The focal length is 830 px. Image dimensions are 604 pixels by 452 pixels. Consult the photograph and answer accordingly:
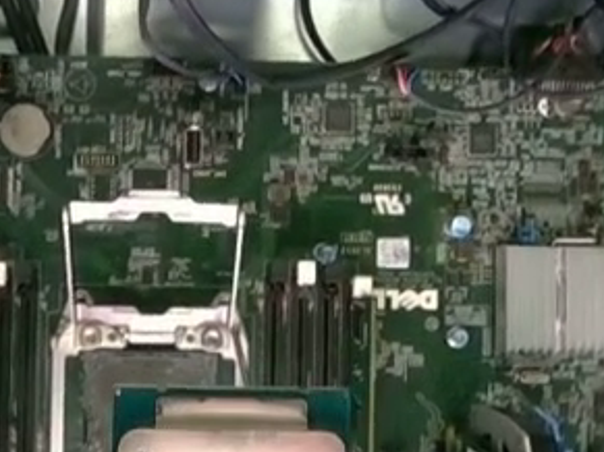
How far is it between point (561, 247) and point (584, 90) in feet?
0.210

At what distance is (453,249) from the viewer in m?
0.338

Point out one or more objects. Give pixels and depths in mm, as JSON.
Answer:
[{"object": "open socket", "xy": [152, 268], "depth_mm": 318}, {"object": "small heatsink", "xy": [555, 299], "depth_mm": 336}]

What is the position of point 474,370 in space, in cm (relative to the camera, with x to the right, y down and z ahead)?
(6.6, 5.6, 34.1)

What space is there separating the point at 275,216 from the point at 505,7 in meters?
0.124

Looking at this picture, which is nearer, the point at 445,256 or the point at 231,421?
the point at 231,421

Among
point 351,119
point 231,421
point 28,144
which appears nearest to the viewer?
point 231,421

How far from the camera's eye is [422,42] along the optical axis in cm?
32.2

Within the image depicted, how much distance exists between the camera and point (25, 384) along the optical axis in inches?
12.11

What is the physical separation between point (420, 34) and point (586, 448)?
6.97 inches

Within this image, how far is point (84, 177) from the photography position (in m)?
0.313

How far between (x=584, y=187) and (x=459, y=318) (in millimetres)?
73

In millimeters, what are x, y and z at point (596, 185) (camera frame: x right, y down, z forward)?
(116, -17, 348)

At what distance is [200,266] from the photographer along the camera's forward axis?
321 millimetres

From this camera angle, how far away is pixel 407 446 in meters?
0.338

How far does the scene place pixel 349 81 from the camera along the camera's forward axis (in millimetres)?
330

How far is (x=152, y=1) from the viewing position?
32.8 centimetres

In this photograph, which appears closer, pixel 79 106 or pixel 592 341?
pixel 79 106
